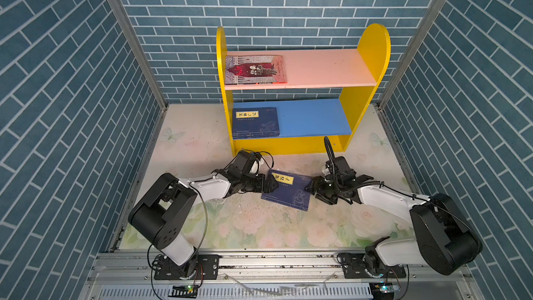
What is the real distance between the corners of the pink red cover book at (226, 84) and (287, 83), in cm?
19.5
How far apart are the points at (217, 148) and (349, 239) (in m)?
0.654
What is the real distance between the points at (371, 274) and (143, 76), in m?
1.220
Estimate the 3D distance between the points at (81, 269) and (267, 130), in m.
0.749
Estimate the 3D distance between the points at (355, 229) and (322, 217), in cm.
12.1
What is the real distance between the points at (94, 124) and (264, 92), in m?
0.755
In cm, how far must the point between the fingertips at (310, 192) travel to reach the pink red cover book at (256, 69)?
51.7
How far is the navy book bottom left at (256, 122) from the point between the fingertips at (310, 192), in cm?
35.3
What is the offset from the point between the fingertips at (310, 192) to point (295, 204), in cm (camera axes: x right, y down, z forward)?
-6.1, 4.3, -1.8
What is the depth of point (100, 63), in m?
0.804
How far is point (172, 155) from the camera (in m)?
1.048
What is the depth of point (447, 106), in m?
0.832
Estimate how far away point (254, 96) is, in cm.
125.7
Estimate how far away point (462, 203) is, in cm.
76.8
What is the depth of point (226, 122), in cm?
84.8
